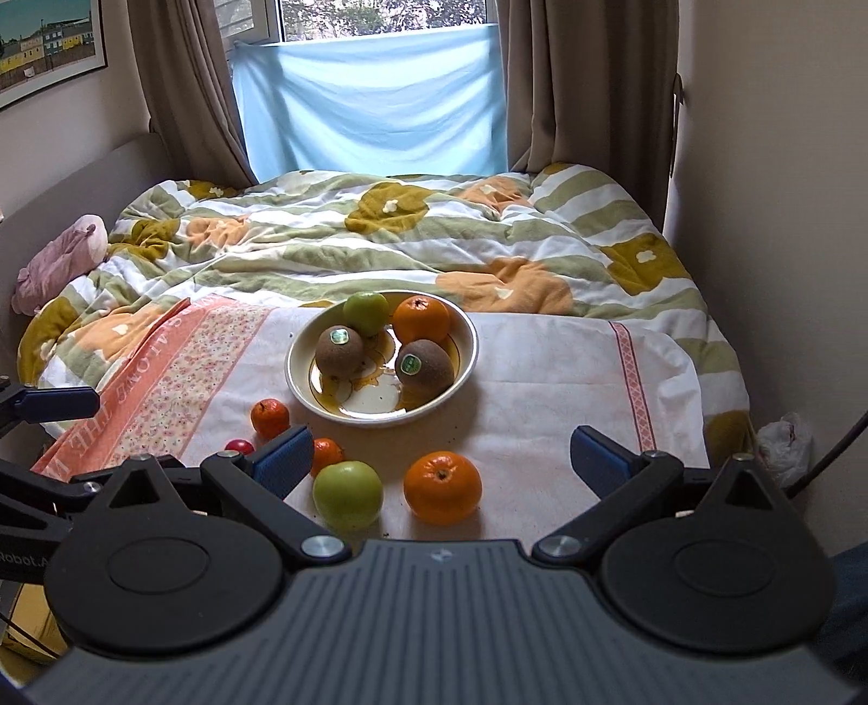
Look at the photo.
What gripper opening do I need for the kiwi at x=339, y=353? (Unit: cm) Answer in a sentence.
Answer:
In reality, the kiwi at x=339, y=353 is 5.2 centimetres wide.
Find the distance between the orange at x=441, y=486 and the camera. (Unit: cm) Answer in a sentence.
Answer:
The range from the camera to the orange at x=441, y=486 is 27.9 centimetres.
